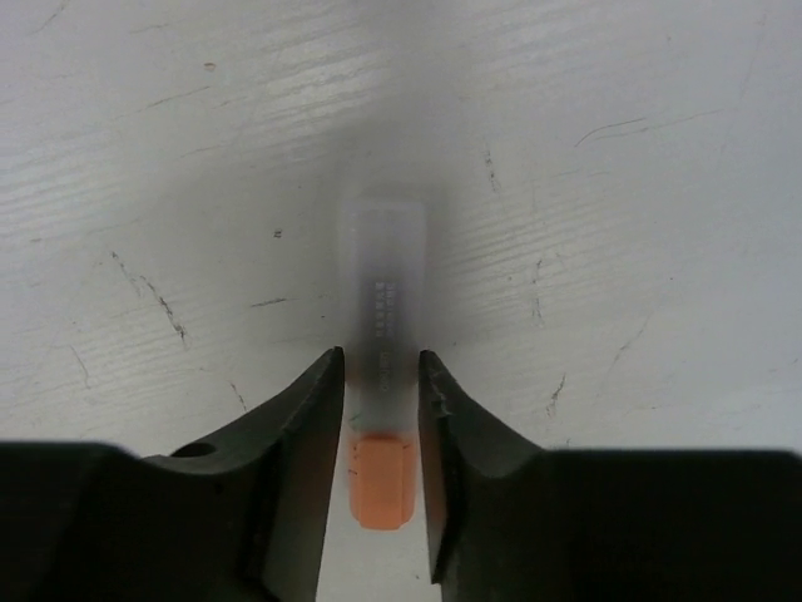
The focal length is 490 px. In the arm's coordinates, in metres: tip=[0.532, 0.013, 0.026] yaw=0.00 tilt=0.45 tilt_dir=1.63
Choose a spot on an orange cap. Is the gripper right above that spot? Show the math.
Orange cap: at (380, 458)
Going straight down, the gripper lands at: (381, 354)
Error right in the picture ≈ 0.000 m
Error up in the picture ≈ -0.035 m
Picture right, in the arm's axes = (cos(yaw), sin(yaw)) = (cos(0.00), sin(0.00)) = (1.000, 0.000)
Picture up, in the arm's axes = (-sin(yaw), cos(yaw)) = (0.000, 1.000)
Move = error right · picture right + error up · picture up = 0.000 · (1.000, 0.000) + (-0.035) · (0.000, 1.000) = (0.000, -0.035) m
Goal = tip + move = (0.532, 0.013) + (0.000, -0.035) = (0.532, -0.022) m
Length of the move = √(0.000² + (-0.035)²) = 0.035 m
Lined up (within 0.02 m)? 0.035 ≥ 0.02, so no
